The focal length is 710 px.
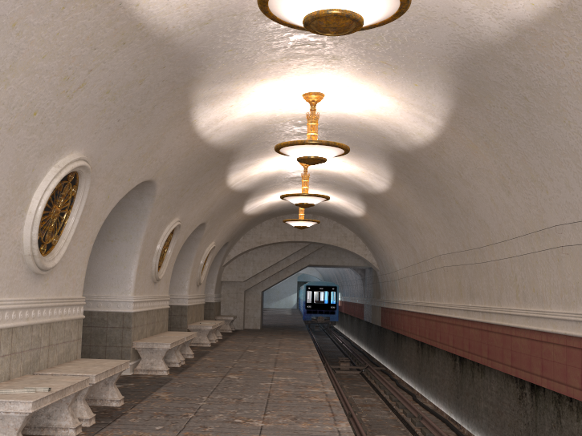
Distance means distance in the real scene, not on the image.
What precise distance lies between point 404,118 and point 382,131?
1.15 meters

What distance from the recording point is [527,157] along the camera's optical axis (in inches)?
309

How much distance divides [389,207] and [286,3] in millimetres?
11662

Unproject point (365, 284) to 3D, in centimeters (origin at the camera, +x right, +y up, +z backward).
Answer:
(311, -277, -2979)

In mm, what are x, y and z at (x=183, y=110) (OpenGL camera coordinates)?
(-1279, 1282, -8441)

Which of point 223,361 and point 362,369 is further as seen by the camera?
point 362,369

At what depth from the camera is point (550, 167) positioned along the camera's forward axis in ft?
24.5

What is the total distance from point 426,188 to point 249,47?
5.70m

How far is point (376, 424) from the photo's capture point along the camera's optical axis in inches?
543

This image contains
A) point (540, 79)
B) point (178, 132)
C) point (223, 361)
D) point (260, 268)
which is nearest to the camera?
point (540, 79)

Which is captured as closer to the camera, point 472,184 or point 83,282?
point 83,282

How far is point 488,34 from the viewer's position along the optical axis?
6.31m

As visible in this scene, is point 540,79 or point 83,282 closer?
point 540,79

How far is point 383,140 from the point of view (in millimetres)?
11303

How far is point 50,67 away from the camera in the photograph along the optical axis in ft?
17.5

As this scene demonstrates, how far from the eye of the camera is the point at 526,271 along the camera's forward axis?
30.5 feet

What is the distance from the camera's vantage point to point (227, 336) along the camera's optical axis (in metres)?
21.3

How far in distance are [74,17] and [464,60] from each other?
3.81 m

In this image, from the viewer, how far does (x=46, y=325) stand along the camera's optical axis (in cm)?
716

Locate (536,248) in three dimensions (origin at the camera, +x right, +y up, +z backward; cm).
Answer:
(299, -38, -878)

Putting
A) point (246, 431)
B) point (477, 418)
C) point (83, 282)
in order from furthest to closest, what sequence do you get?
point (477, 418) → point (83, 282) → point (246, 431)

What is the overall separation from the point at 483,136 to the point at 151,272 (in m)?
6.39

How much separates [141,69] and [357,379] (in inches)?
631
